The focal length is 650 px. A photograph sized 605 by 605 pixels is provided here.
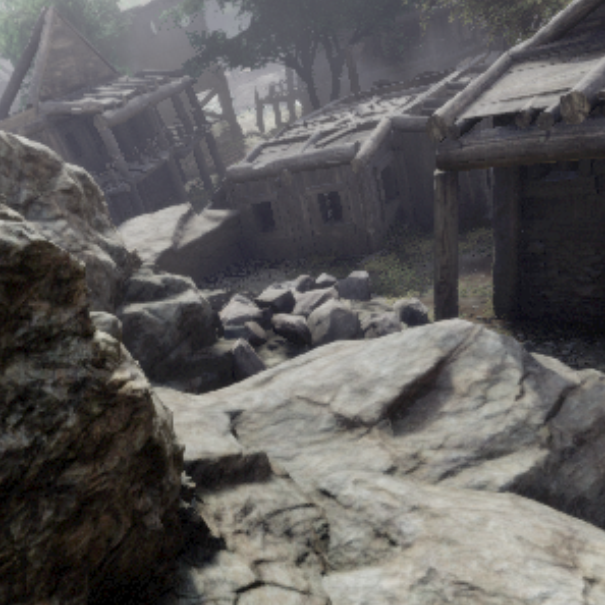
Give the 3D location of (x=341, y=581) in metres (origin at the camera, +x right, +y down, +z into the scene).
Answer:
(0.38, 2.79, 6.22)

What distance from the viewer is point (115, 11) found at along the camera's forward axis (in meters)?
43.6

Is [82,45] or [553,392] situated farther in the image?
[82,45]

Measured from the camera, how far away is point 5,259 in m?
3.83

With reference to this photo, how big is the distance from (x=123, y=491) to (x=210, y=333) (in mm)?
8574

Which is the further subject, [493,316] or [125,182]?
[125,182]

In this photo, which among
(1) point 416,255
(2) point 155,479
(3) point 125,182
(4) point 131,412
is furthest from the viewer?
(3) point 125,182

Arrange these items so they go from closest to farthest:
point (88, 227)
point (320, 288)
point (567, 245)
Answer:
point (88, 227) → point (567, 245) → point (320, 288)

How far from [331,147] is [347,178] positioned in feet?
3.09

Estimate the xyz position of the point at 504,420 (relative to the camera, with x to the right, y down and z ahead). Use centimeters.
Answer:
(261, 162, 886)

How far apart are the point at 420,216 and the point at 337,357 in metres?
11.3

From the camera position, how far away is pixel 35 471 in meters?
3.65

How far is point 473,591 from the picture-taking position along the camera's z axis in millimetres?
5767

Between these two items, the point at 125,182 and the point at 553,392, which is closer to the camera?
the point at 553,392

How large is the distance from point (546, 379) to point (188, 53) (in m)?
42.5

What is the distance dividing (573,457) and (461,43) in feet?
125

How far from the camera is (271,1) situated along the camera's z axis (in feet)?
113

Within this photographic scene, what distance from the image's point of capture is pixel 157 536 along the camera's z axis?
15.4 feet

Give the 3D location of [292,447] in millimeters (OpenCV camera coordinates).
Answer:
(-157, 1965, 8579)

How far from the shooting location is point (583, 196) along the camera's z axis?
12.7m

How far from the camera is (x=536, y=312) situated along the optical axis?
553 inches

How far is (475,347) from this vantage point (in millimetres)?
10015

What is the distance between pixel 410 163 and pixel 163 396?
1333cm
